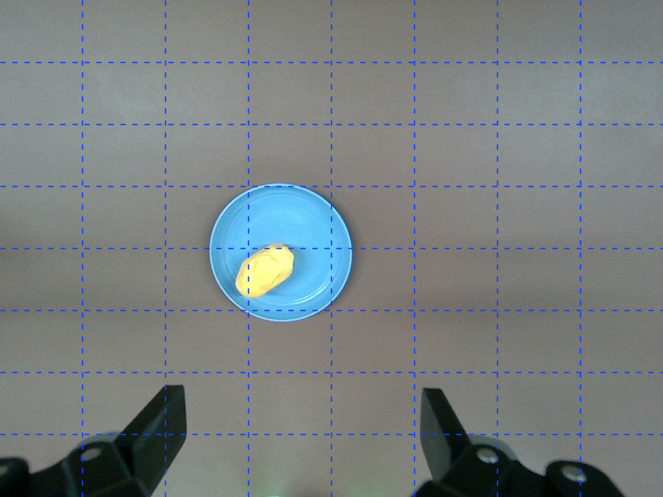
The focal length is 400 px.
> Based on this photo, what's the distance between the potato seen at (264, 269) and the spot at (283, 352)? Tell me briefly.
About 159 mm.
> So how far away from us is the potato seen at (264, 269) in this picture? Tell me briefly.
Somewhere near 532 mm.
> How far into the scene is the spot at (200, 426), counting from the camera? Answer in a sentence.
I'd estimate 650 mm.
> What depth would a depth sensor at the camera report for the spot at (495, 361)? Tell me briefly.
Roughly 620 mm.
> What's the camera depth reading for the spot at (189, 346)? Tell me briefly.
Close to 618 mm.
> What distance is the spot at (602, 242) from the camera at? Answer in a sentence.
I'd estimate 579 mm.
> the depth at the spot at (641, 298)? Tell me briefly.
598 mm or so.
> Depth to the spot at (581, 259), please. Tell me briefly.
584 mm from the camera.
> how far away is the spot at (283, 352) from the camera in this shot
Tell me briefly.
Depth: 619 mm.
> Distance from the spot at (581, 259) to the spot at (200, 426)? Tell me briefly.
approx 646 mm
